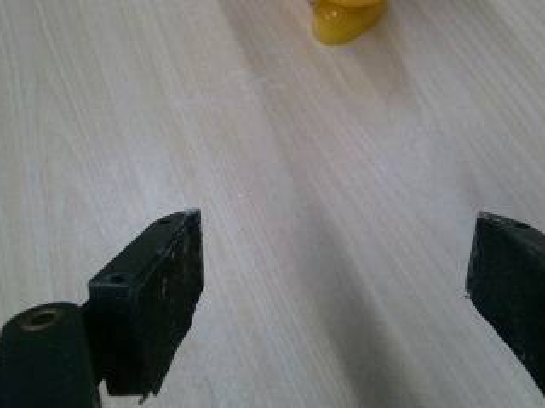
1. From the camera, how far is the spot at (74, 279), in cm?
About 19.0 centimeters from the camera.
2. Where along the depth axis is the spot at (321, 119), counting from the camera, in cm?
19.4 centimeters from the camera.
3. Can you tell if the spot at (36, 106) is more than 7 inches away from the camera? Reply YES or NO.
YES.
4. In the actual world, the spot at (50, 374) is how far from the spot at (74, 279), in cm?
It's about 15.4 centimeters.
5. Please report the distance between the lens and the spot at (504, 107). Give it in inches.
About 7.1 inches.
